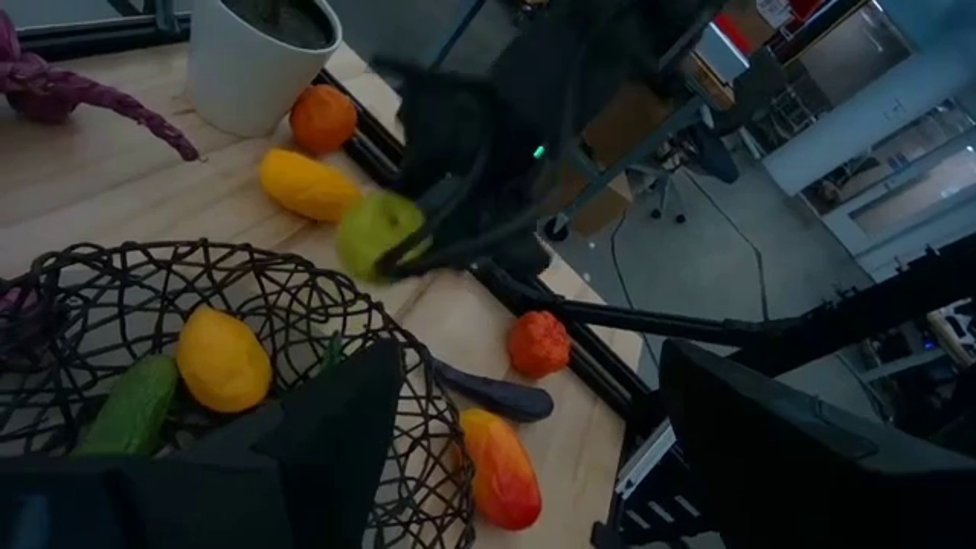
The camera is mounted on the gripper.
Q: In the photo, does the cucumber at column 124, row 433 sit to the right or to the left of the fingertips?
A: left
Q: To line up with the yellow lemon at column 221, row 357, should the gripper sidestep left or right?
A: left
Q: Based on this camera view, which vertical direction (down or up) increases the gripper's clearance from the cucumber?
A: up
